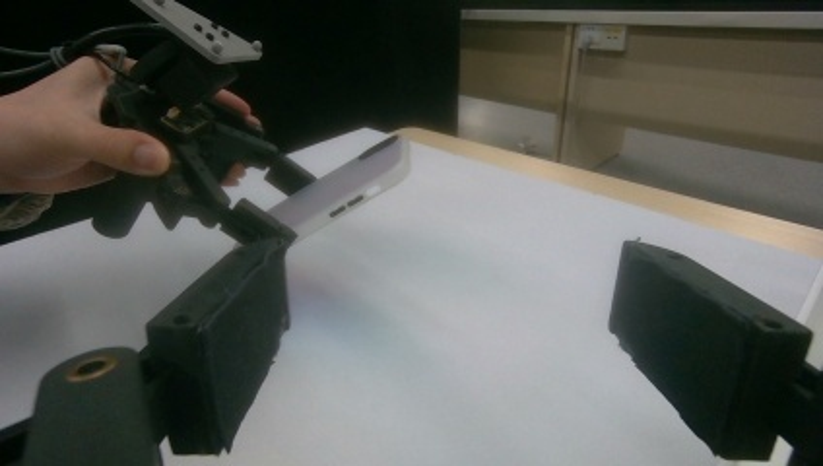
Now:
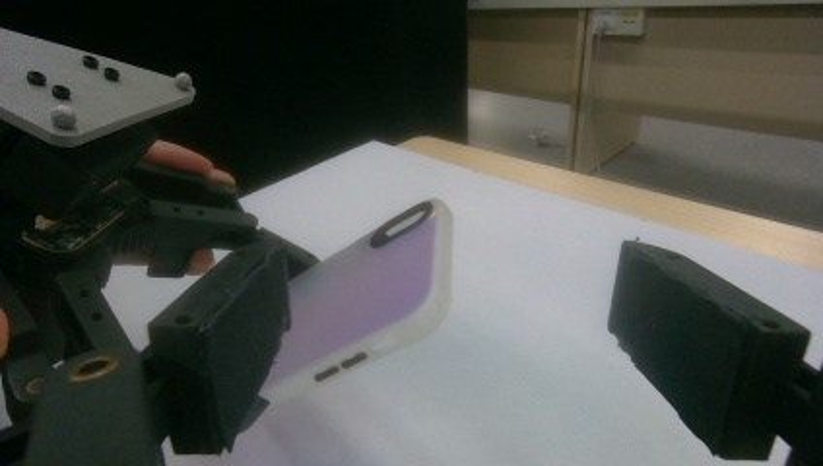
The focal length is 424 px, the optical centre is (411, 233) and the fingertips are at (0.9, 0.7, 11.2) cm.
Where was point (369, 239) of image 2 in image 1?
[358, 157]
